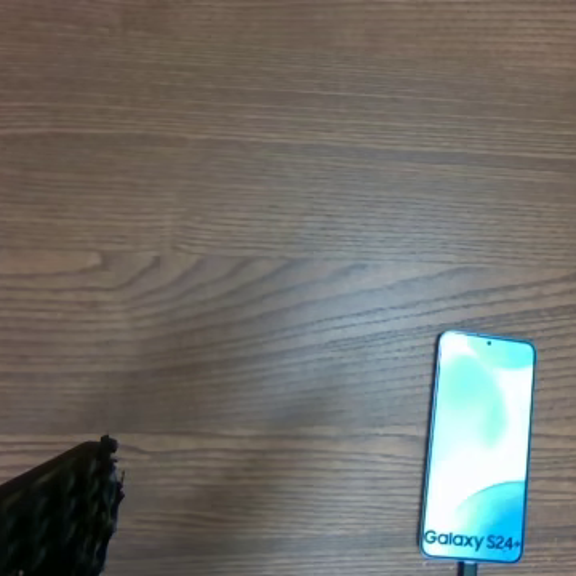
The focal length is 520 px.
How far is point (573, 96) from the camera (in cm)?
44.1
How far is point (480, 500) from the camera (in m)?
0.369
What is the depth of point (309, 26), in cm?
41.3
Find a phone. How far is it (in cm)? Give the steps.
Position in the image: (484, 389)
Edge pixels: (429, 443), (528, 452)
Apparent size = √((528 - 429)² + (452 - 443)²) = 99 px
True size ≈ 7.4 cm
Depth = focal length · true size / apparent size = 520 · 7.4 / 99 = 38.9 cm
